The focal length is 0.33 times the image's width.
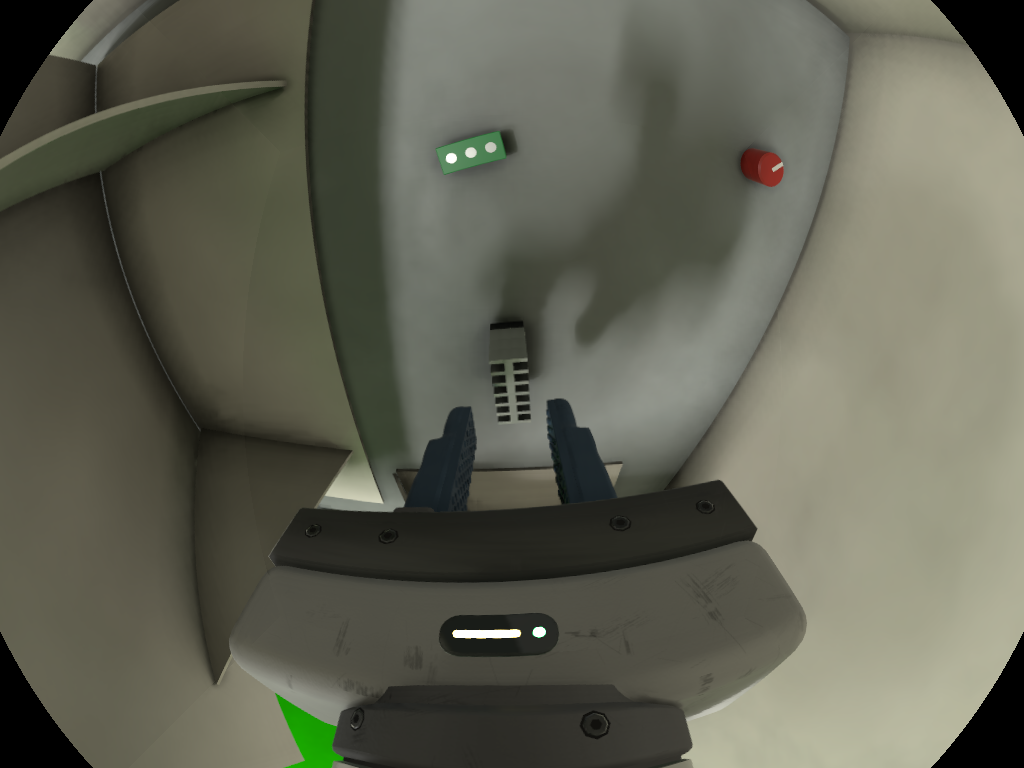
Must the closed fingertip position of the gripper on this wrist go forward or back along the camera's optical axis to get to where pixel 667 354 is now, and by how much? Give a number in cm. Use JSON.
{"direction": "forward", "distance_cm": 3.8}

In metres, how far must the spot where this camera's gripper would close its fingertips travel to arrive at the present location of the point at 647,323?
0.098

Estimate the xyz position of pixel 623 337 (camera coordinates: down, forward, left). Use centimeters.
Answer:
(-2.7, 19.2, -6.5)

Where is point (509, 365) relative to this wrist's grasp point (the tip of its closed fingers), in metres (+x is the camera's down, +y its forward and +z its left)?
(-0.026, -0.003, 0.001)

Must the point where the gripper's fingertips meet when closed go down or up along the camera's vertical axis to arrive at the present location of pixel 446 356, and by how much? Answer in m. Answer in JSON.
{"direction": "up", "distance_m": 0.034}

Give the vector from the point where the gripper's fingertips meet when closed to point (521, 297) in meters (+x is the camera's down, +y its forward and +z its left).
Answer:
(-0.063, 0.011, -0.006)

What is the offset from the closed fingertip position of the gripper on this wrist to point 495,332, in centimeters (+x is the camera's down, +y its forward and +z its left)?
(-4.4, 1.3, 0.8)

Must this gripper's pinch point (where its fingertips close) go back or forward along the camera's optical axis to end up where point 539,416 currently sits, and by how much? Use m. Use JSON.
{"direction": "forward", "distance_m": 0.070}

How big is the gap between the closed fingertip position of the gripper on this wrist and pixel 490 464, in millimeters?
117

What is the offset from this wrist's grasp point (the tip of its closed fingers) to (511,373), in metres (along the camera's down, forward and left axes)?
(-0.023, 0.001, 0.000)

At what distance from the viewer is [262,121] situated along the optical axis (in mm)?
96

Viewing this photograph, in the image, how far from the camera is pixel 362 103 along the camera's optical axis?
0.340 feet

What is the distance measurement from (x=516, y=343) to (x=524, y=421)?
45 millimetres

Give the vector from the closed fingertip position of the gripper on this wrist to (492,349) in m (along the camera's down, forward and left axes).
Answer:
(-0.034, 0.002, 0.009)

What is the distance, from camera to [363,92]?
0.328ft

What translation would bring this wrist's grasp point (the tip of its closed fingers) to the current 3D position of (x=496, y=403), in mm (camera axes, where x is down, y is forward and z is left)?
(-8, 14, 7)

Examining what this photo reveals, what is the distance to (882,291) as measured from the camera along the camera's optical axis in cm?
9.4

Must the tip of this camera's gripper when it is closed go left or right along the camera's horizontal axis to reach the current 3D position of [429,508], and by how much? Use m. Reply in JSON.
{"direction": "left", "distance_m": 0.022}
